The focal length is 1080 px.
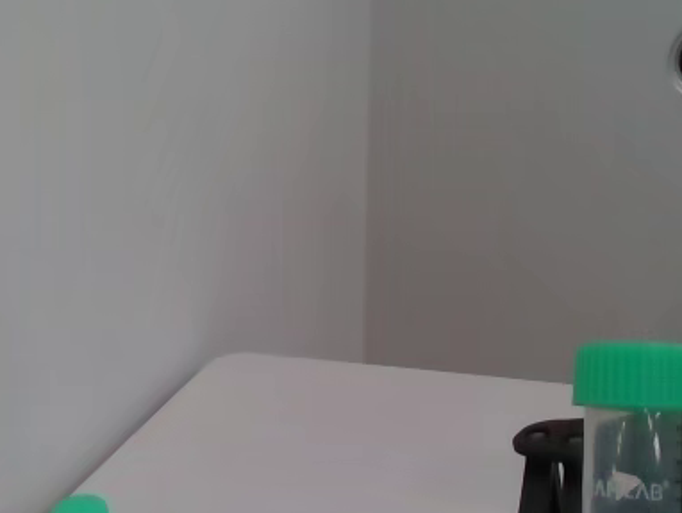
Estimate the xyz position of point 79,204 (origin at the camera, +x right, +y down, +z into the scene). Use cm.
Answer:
(-13.9, -2.7, 58.2)

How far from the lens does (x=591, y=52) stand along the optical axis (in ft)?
3.12

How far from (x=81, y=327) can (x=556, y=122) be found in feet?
1.74

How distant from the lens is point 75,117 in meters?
0.57

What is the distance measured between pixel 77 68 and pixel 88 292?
0.12 metres

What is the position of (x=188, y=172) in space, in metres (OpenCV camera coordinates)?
(-0.098, -0.054, 0.700)

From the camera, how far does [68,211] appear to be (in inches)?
22.58

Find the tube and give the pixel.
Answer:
(634, 496)

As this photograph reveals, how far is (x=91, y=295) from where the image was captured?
0.60 meters

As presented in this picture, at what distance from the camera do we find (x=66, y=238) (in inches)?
22.58

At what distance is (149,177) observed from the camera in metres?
0.65

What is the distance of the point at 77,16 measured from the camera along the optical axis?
1.870ft

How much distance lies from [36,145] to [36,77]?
0.03 metres

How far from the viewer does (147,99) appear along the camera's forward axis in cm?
64.3
